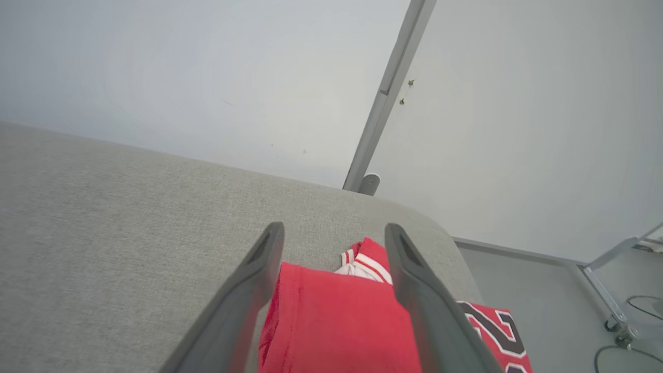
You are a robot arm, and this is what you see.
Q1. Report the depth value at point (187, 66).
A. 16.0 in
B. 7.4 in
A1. A. 16.0 in

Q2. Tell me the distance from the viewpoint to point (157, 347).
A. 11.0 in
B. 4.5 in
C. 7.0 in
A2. C. 7.0 in

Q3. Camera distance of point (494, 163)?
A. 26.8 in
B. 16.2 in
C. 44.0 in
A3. A. 26.8 in

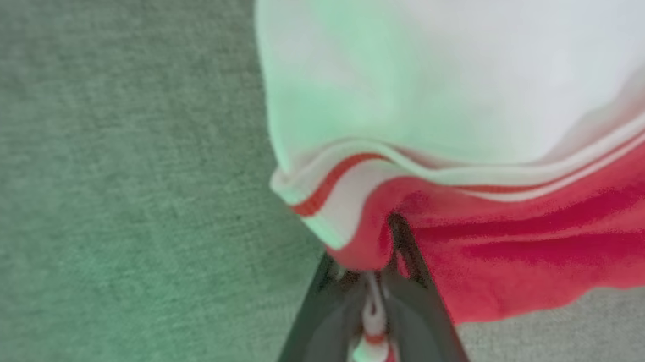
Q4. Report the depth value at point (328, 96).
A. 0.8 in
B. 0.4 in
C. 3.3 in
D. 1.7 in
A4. C. 3.3 in

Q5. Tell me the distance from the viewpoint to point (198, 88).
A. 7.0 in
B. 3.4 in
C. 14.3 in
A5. B. 3.4 in

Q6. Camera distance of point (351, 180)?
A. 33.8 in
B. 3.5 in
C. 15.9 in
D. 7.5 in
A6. B. 3.5 in

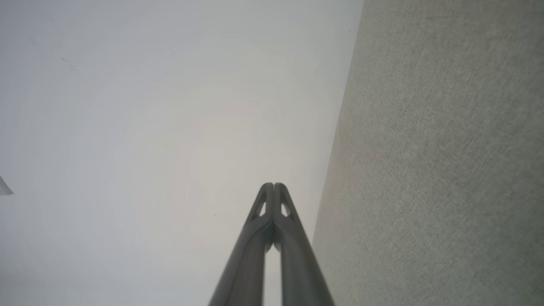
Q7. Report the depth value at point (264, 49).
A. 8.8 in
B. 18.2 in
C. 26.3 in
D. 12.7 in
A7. B. 18.2 in

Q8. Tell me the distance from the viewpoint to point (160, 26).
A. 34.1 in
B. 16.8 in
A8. B. 16.8 in

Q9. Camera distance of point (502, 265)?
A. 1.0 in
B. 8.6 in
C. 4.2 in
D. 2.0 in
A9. C. 4.2 in

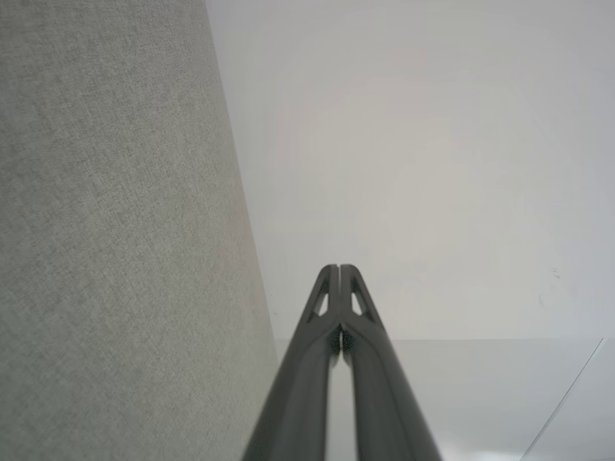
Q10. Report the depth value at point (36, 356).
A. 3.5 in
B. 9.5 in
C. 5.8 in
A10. C. 5.8 in

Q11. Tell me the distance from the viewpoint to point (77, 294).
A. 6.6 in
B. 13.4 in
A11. A. 6.6 in

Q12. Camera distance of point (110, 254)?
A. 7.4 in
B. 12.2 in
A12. A. 7.4 in

